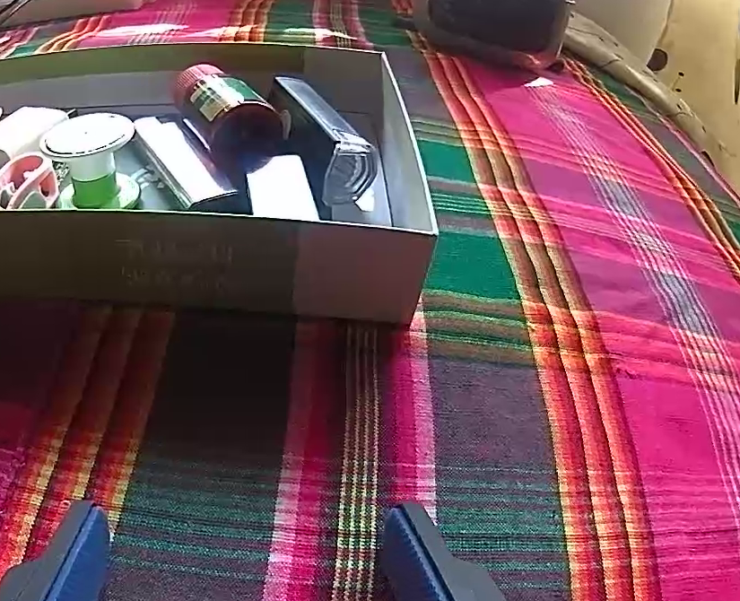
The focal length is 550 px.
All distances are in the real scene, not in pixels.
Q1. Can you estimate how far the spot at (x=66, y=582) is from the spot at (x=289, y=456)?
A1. About 2.6 inches

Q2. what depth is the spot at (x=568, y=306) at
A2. About 7.6 inches

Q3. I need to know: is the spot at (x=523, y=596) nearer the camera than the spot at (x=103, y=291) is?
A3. Yes

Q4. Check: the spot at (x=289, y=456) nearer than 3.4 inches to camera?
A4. No

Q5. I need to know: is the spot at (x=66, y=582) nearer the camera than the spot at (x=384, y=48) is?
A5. Yes

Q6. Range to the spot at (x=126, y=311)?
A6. About 6.1 inches

